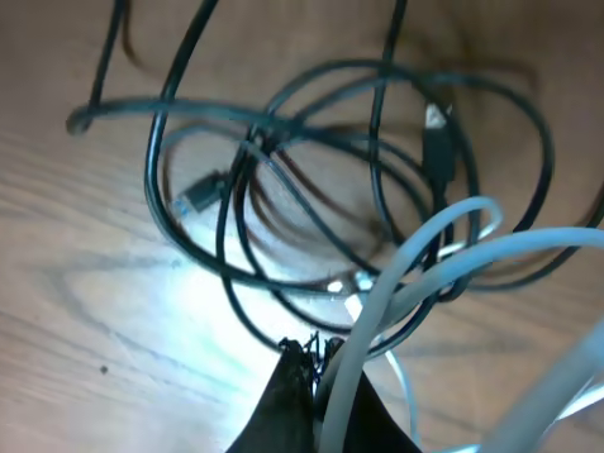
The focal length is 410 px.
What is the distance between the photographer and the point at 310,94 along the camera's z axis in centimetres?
21.9

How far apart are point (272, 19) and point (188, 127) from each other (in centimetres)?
7.3

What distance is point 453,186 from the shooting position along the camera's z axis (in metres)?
0.22

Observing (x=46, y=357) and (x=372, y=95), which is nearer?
(x=372, y=95)

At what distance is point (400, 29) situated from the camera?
208 millimetres

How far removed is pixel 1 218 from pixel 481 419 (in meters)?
0.32

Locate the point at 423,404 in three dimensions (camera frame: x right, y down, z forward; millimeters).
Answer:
(75, 110, 252)

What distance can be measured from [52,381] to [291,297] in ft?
0.58

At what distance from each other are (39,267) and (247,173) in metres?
0.15

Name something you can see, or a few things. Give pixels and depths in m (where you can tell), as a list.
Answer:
- white cable [513,252]
- plug [437,125]: 0.216 m

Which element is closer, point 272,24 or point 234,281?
point 272,24

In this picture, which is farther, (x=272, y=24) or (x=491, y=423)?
(x=491, y=423)

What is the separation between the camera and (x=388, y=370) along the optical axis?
250 millimetres

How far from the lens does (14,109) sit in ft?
0.78

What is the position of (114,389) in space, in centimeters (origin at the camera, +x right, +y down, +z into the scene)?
(-12.4, 10.8, 27.3)

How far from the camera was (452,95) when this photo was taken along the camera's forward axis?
212 mm

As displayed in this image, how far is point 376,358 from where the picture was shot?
24.8 cm

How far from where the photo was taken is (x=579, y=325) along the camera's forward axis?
0.761 ft
